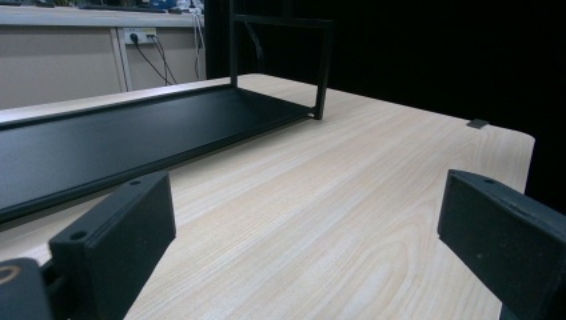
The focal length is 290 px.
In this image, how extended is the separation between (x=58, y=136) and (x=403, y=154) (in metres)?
0.416

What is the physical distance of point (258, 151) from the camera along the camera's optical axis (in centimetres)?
34.7

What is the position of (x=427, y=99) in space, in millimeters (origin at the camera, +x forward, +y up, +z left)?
(1012, 212, -515)

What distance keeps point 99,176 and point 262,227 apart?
6.44 inches

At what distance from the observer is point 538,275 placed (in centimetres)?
6.6

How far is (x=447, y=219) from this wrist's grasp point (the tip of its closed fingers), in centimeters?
5.0

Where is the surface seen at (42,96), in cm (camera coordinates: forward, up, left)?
(130.8, 28.8, 109.3)

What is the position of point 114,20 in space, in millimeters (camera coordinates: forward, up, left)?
(1427, 693, 833)

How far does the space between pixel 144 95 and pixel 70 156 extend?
263mm

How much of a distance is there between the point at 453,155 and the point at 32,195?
0.446 metres

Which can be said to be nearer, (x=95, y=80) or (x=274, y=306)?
(x=274, y=306)

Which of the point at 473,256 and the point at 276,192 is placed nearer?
the point at 473,256

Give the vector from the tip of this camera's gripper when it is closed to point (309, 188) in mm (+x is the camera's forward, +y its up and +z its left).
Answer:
(164, -21, -15)

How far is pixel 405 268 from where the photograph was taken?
0.192 meters

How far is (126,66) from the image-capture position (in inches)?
60.20

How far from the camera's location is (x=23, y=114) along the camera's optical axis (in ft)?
1.354

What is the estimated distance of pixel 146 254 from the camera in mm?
75

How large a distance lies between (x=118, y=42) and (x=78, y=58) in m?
0.206

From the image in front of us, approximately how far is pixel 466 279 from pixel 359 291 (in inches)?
2.94

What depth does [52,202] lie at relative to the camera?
0.223 meters

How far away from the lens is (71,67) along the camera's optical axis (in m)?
1.359

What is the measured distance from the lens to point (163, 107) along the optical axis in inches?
17.95

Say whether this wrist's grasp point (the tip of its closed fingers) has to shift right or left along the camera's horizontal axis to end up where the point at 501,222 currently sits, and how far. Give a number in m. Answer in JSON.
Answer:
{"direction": "right", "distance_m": 0.047}

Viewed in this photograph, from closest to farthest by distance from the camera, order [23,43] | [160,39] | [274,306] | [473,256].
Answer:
1. [473,256]
2. [274,306]
3. [23,43]
4. [160,39]

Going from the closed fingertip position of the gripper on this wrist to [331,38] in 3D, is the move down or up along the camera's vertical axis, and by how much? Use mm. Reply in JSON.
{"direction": "up", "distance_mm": 177}

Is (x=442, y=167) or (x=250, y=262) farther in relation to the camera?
(x=442, y=167)

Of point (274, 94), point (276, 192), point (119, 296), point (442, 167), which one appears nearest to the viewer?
point (119, 296)
